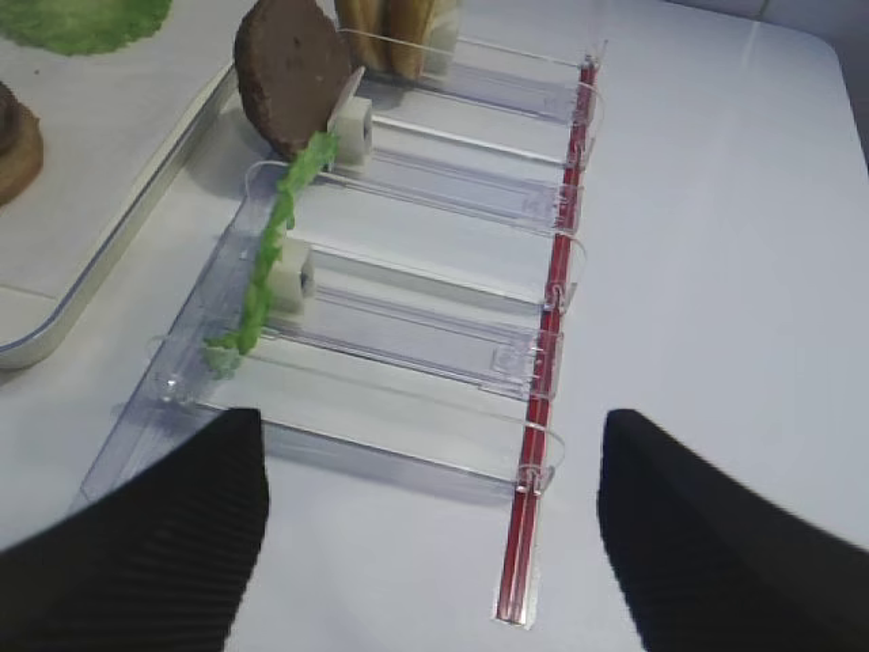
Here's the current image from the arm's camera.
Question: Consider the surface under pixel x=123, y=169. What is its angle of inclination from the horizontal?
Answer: ~1 degree

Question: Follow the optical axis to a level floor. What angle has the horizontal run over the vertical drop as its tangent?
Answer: ~35 degrees

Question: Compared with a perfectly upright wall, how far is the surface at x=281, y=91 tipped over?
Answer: ~28 degrees

